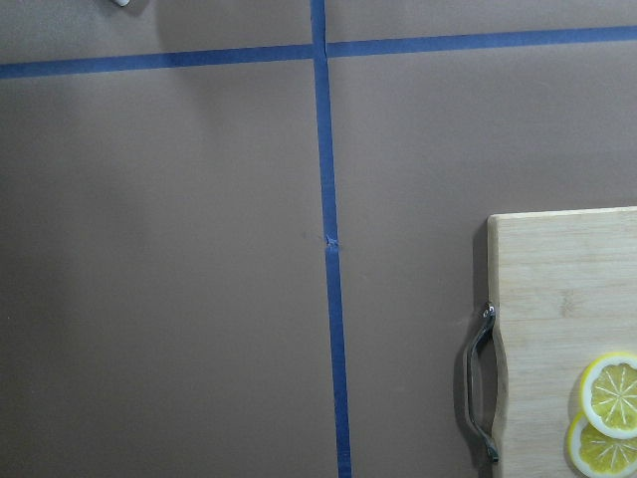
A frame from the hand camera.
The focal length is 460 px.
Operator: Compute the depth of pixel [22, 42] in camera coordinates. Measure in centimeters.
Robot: 32.3 centimeters.
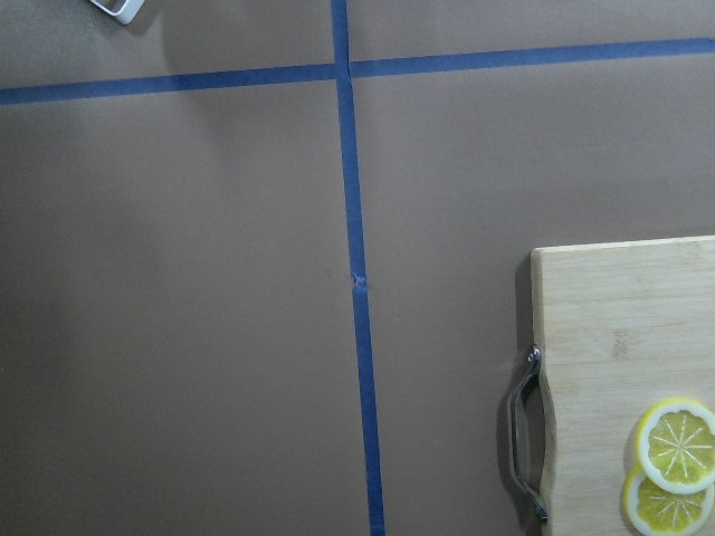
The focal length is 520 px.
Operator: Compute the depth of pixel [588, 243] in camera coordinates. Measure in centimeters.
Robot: 33.8 centimeters.
